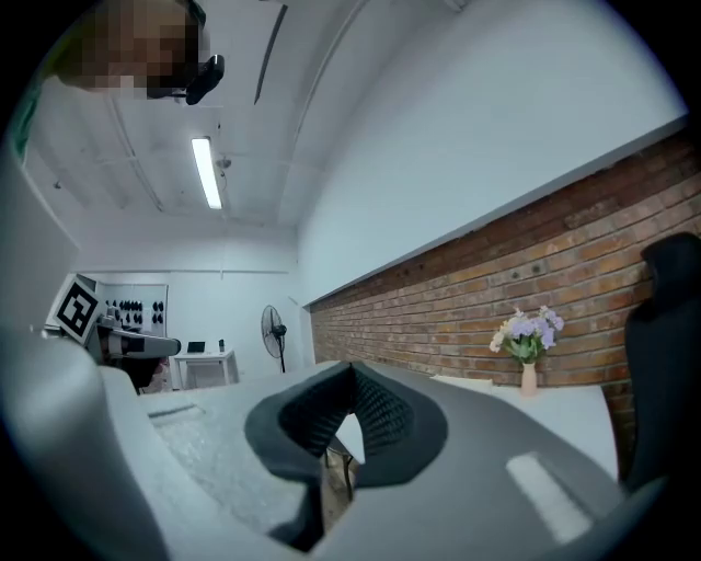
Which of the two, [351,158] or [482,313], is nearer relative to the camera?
[482,313]

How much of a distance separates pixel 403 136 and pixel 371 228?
608mm

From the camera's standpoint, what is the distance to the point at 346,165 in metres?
1.403

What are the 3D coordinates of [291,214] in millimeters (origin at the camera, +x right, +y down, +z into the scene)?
(-1192, -1294, 3088)

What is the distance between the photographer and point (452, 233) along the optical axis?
0.623 m

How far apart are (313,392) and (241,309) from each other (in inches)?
127.17

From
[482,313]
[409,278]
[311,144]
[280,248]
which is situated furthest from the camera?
[280,248]

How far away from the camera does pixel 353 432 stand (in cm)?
46.8

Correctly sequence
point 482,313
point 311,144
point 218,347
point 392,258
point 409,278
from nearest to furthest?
1. point 482,313
2. point 392,258
3. point 409,278
4. point 311,144
5. point 218,347

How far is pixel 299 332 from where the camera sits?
296.7 centimetres

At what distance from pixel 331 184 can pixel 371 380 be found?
203.1cm

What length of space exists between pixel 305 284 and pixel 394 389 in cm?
275.9

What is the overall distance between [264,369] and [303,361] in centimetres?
73.3

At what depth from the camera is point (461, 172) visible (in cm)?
52.5

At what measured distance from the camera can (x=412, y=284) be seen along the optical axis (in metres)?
0.966

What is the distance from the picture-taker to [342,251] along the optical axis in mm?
1471

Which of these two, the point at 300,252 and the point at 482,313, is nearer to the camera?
the point at 482,313

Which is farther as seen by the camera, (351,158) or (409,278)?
(351,158)

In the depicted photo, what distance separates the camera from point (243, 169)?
1858 mm

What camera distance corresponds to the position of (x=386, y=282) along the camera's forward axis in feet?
3.882

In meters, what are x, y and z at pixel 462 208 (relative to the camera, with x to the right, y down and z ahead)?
(0.433, -0.273, 0.545)

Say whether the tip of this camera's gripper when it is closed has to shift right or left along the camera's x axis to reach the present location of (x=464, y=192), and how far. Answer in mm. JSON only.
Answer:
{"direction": "right", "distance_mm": 449}

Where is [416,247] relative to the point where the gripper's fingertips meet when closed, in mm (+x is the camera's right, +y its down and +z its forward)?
(321, -205, 650)

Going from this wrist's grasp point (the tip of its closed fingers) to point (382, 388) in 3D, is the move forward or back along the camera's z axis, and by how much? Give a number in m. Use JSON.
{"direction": "back", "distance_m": 0.033}

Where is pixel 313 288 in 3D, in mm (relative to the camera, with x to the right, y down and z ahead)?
(-523, 139, 2262)

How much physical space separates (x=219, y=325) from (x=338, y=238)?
2.628 metres

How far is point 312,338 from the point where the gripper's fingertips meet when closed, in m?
3.059
